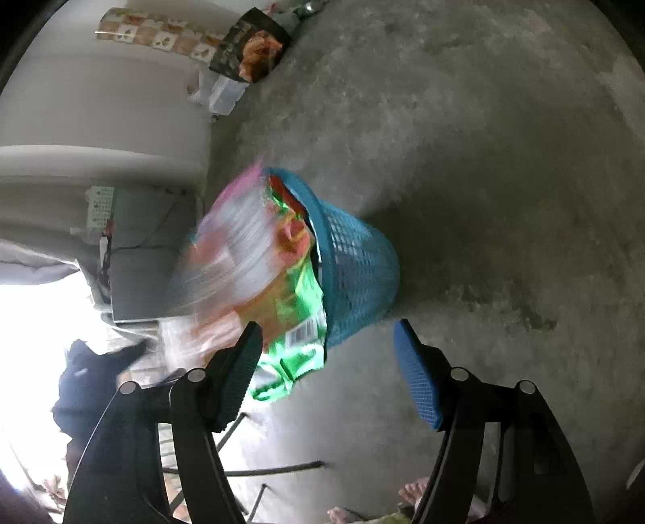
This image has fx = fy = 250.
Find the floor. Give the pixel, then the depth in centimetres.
(484, 161), 30.7 cm
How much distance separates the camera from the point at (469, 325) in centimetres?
about 32.6 cm
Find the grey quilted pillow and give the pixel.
no grey quilted pillow in view
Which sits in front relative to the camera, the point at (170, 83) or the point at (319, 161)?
the point at (319, 161)
